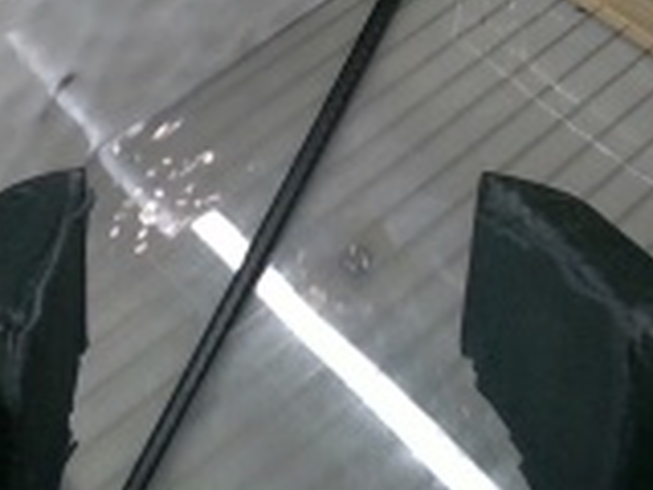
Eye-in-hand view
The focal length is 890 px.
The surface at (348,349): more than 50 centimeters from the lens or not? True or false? False.
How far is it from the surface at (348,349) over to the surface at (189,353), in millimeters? 40 millimeters.
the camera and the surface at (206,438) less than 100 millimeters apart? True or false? False.
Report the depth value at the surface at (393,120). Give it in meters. 0.260 meters.
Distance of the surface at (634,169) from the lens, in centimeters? 25.4 centimeters.
